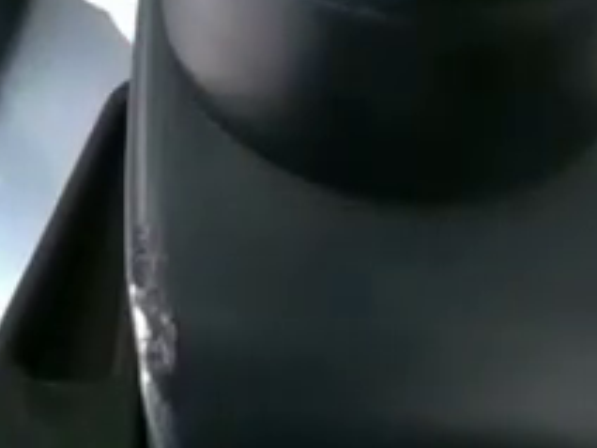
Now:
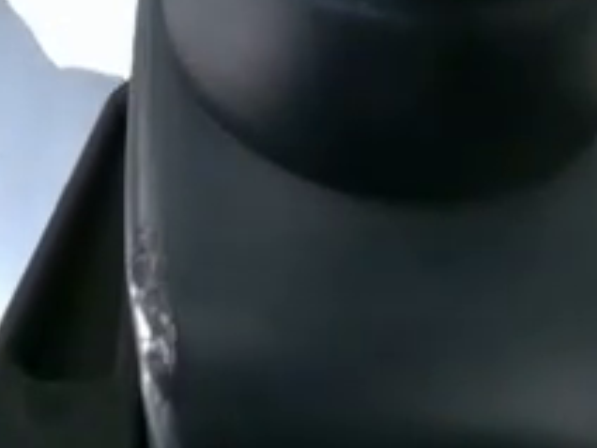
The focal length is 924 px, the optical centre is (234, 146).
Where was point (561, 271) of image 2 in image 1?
on the gripper
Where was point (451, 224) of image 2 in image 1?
on the gripper
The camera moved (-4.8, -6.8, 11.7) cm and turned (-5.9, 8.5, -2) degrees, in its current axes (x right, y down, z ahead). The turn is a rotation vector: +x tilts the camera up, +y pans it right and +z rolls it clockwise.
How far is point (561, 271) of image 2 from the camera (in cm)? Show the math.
Match in image 1: it moves with the camera, so can't triangulate
Depth by eye ≈ 6.7 cm
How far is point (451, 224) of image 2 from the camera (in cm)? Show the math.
Match in image 1: it moves with the camera, so can't triangulate
Depth by eye ≈ 6.8 cm
